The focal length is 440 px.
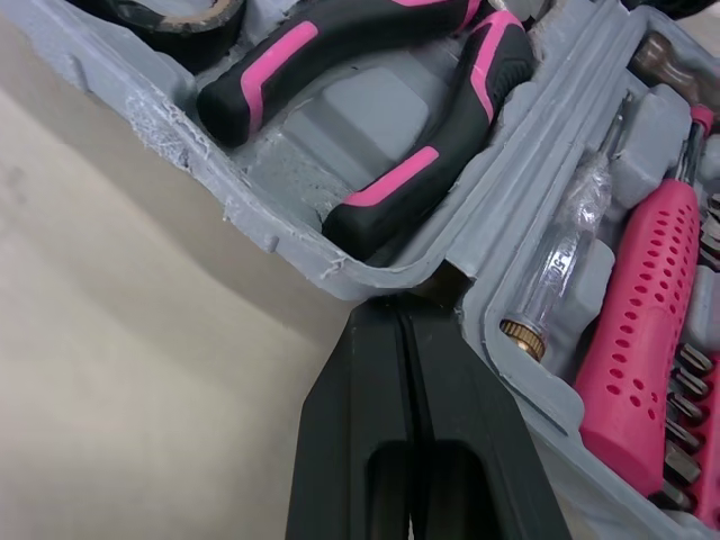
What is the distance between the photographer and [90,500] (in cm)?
7.5

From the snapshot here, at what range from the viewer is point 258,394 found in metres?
0.09

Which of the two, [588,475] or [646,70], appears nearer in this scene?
[588,475]

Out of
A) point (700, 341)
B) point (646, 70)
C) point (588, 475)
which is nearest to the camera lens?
point (588, 475)

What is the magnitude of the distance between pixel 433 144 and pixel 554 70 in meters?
0.07

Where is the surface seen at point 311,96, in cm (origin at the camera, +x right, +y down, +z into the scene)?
(-1.1, -4.3, 11.0)

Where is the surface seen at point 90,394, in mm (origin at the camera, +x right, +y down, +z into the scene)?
(-49, 23, 80)

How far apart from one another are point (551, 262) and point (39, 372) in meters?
0.11

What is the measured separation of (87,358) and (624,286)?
0.13 m

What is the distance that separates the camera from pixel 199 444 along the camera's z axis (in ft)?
0.27

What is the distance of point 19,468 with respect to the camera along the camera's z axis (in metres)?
0.07

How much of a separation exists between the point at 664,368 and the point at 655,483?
0.03 meters

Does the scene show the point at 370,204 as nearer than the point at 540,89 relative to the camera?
Yes

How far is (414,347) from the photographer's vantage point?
0.07 m

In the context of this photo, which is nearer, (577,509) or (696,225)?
(577,509)

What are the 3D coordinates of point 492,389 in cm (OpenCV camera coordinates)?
(2.1, 1.9, 6.6)

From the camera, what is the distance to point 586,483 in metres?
0.08

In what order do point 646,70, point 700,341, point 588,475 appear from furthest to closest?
point 646,70
point 700,341
point 588,475

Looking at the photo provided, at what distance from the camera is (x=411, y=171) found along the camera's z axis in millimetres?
98

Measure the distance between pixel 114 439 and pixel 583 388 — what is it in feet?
0.33

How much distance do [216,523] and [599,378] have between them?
8.8 cm

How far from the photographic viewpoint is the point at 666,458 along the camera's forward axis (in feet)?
0.32

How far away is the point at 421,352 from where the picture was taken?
71 mm
